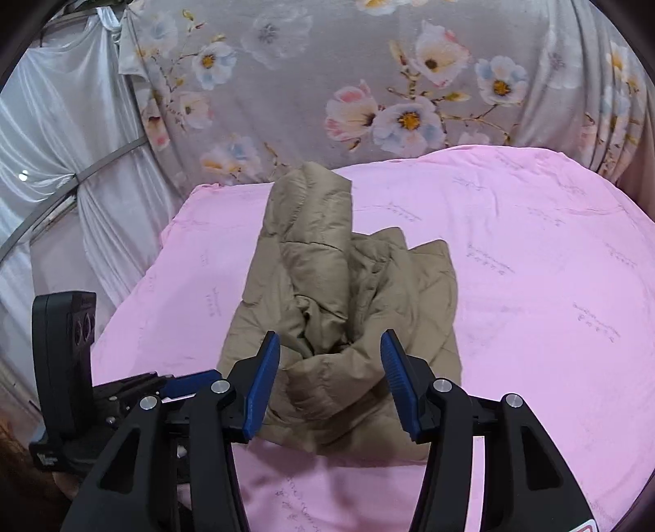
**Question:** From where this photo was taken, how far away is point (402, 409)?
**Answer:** 7.7 centimeters.

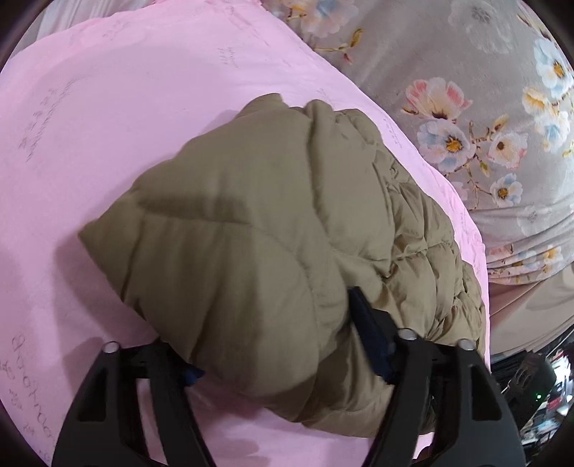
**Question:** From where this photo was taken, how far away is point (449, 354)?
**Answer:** 6.5 centimeters.

